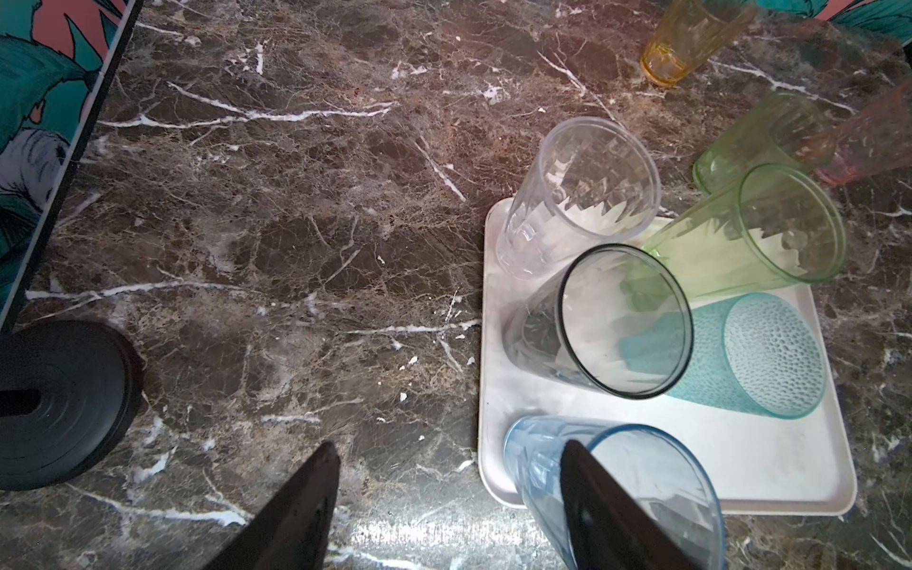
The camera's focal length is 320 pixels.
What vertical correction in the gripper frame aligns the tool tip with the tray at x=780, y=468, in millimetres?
216 mm down
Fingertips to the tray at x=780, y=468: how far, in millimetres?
422 mm
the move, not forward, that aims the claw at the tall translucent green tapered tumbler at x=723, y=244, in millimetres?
195 mm right, 5 mm up
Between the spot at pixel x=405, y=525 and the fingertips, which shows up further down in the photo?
the spot at pixel x=405, y=525
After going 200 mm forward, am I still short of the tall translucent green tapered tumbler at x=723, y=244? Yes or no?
no
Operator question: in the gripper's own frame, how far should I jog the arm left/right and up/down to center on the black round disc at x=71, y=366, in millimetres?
289 mm left, 81 mm down
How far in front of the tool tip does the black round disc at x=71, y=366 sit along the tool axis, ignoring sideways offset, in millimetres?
127 mm
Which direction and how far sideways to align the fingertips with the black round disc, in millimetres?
289 mm left
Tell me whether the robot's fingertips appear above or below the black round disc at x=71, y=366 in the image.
below
